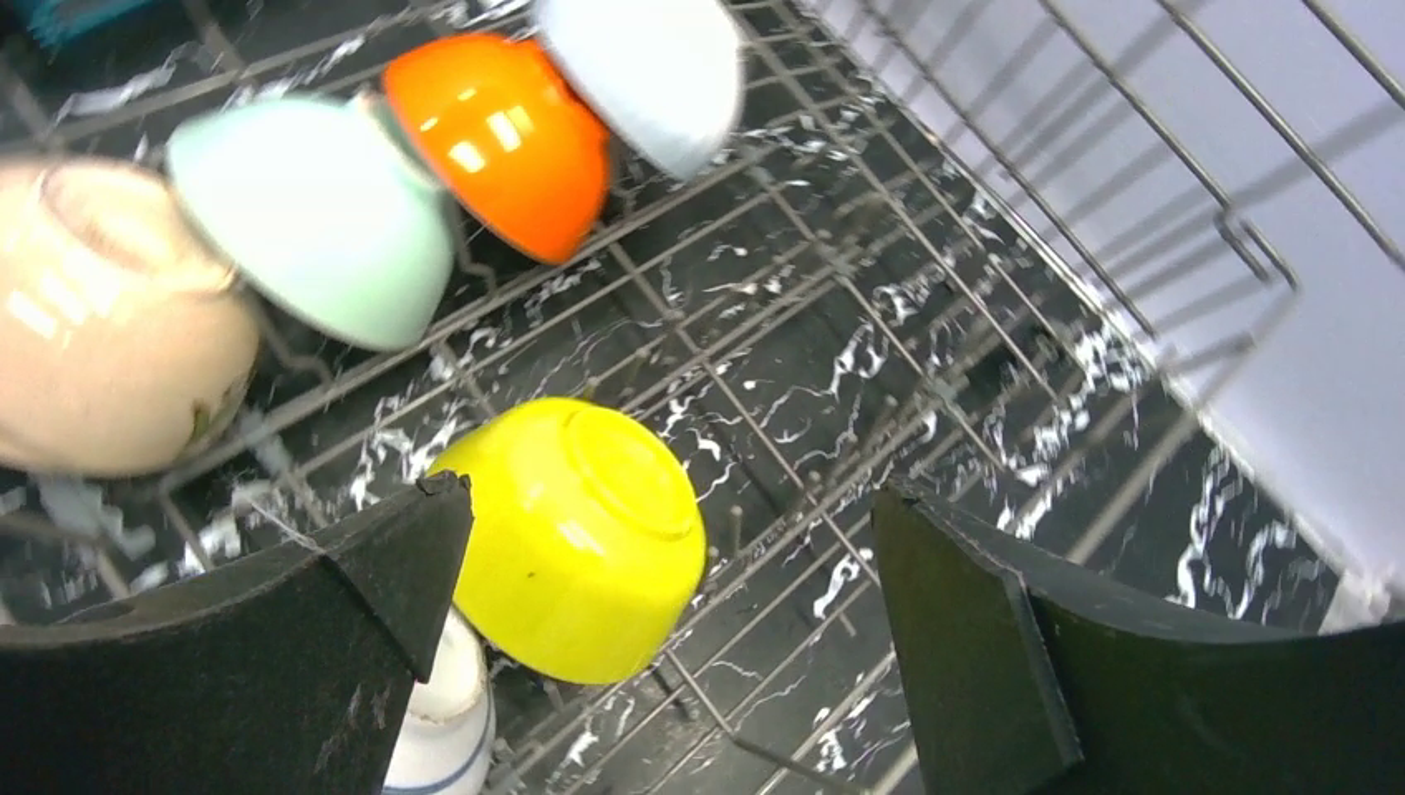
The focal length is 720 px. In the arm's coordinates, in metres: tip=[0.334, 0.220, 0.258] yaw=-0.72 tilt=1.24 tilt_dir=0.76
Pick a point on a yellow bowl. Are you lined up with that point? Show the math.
Yellow bowl: at (587, 542)
Spot straight below the gripper: (599, 554)
Error right in the image ≈ -0.005 m
Error up in the image ≈ 0.004 m
Image right, in the arm's axes = (cos(yaw), sin(yaw)) = (cos(-0.72), sin(-0.72)) = (0.752, -0.659)
Image up, in the arm's axes = (-sin(yaw), cos(yaw)) = (0.659, 0.752)
Move = error right × image right + error up × image up = -0.005 × (0.752, -0.659) + 0.004 × (0.659, 0.752) = (-0.001, 0.006) m
New position = tip + move = (0.334, 0.220) + (-0.001, 0.006) = (0.333, 0.226) m
Length of the move = √((-0.001)² + 0.006²) = 0.006 m
Lined up (within 0.02 m)? 0.006 < 0.02, so yes
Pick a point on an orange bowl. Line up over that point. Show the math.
Orange bowl: at (509, 139)
Spot straight below the gripper: (599, 554)
Error right in the image ≈ -0.043 m
Error up in the image ≈ 0.176 m
Image right, in the arm's axes = (cos(yaw), sin(yaw)) = (cos(-0.72), sin(-0.72)) = (0.752, -0.659)
Image up, in the arm's axes = (-sin(yaw), cos(yaw)) = (0.659, 0.752)
Move = error right × image right + error up × image up = -0.043 × (0.752, -0.659) + 0.176 × (0.659, 0.752) = (0.084, 0.161) m
New position = tip + move = (0.334, 0.220) + (0.084, 0.161) = (0.418, 0.381) m
Length of the move = √(0.084² + 0.161²) = 0.182 m
Lined up before the move (within 0.02 m)? 0.182 ≥ 0.02, so no
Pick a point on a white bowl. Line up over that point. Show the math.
White bowl: at (646, 53)
Spot straight below the gripper: (599, 554)
Error right in the image ≈ 0.013 m
Error up in the image ≈ 0.227 m
Image right, in the arm's axes = (cos(yaw), sin(yaw)) = (cos(-0.72), sin(-0.72)) = (0.752, -0.659)
Image up, in the arm's axes = (-sin(yaw), cos(yaw)) = (0.659, 0.752)
Move = error right × image right + error up × image up = 0.013 × (0.752, -0.659) + 0.227 × (0.659, 0.752) = (0.159, 0.162) m
New position = tip + move = (0.334, 0.220) + (0.159, 0.162) = (0.493, 0.382) m
Length of the move = √(0.159² + 0.162²) = 0.227 m
Lined up before the move (within 0.02 m)? 0.227 ≥ 0.02, so no
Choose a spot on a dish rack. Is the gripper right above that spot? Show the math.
Dish rack: at (835, 260)
Spot straight below the gripper: (599, 554)
Error right in the image ≈ 0.170 m
Error up in the image ≈ 0.222 m
Image right, in the arm's axes = (cos(yaw), sin(yaw)) = (cos(-0.72), sin(-0.72)) = (0.752, -0.659)
Image up, in the arm's axes = (-sin(yaw), cos(yaw)) = (0.659, 0.752)
Move = error right × image right + error up × image up = 0.170 × (0.752, -0.659) + 0.222 × (0.659, 0.752) = (0.274, 0.055) m
New position = tip + move = (0.334, 0.220) + (0.274, 0.055) = (0.608, 0.275) m
Length of the move = √(0.274² + 0.055²) = 0.279 m
Lined up (within 0.02 m)? 0.279 ≥ 0.02, so no
